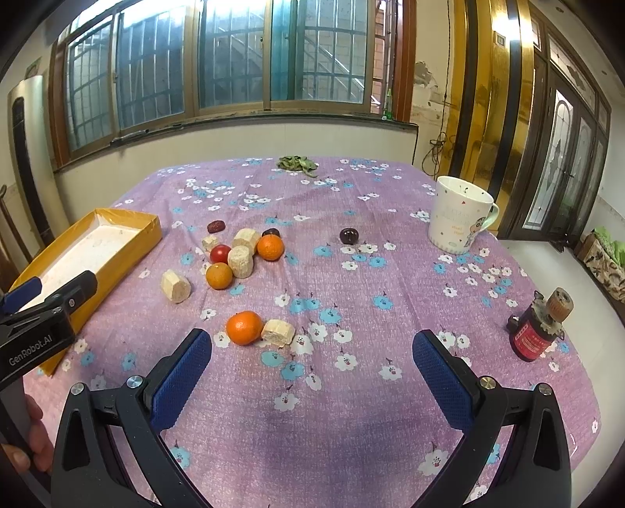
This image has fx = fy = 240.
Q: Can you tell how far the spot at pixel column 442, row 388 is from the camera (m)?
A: Approximately 0.07m.
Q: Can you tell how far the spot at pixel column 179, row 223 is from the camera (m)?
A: Approximately 0.38m.
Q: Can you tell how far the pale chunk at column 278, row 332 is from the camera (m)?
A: Approximately 0.20m.
